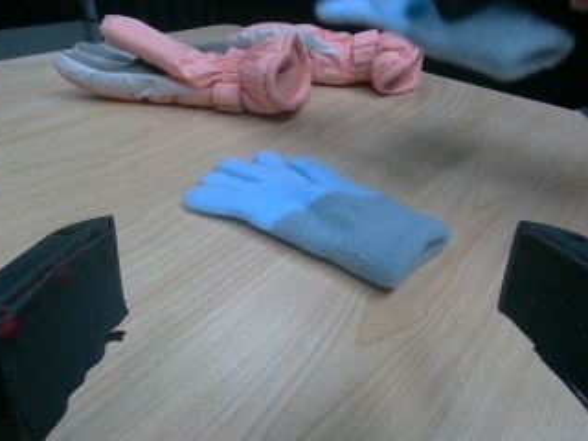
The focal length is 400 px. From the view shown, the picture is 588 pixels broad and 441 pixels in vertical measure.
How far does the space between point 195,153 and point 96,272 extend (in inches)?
7.94

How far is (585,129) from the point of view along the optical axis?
0.352 meters

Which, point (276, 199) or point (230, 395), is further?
point (276, 199)

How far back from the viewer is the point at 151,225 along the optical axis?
0.202 m

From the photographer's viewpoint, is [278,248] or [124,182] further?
[124,182]

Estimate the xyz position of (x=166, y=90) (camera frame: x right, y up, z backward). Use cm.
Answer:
(-10.4, 10.5, -31.7)

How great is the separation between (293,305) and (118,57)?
27.5 centimetres

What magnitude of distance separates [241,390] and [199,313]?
3.8 cm

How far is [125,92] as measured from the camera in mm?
320

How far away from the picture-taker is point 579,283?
0.075m

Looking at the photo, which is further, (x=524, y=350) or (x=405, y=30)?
(x=405, y=30)

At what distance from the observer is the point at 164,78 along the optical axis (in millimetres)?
314

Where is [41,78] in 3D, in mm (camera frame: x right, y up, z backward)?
(-245, 138, -370)

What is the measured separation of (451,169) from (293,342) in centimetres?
18.2

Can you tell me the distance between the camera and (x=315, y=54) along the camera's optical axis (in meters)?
0.378

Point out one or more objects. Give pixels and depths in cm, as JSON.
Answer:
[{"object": "table", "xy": [160, 350], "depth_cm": 14.4}]

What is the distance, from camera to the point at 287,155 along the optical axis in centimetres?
27.6

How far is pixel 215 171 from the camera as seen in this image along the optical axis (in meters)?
0.239
